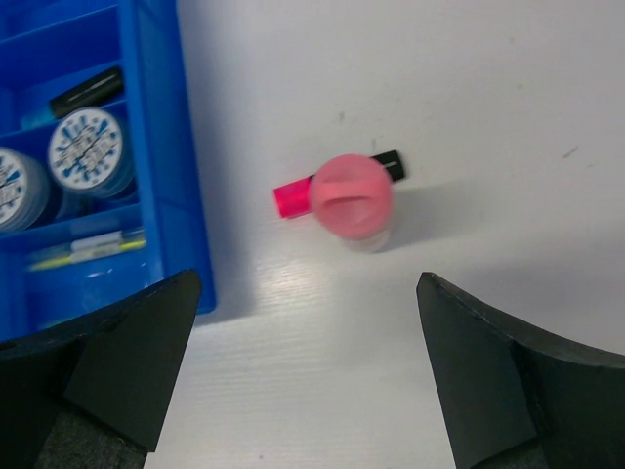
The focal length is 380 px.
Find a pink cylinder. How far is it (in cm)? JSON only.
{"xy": [353, 186], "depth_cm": 18.1}
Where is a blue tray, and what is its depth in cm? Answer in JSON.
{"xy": [57, 43], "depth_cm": 32.9}
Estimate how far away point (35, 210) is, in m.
0.290
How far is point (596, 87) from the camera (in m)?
0.291
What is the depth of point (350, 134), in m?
0.320
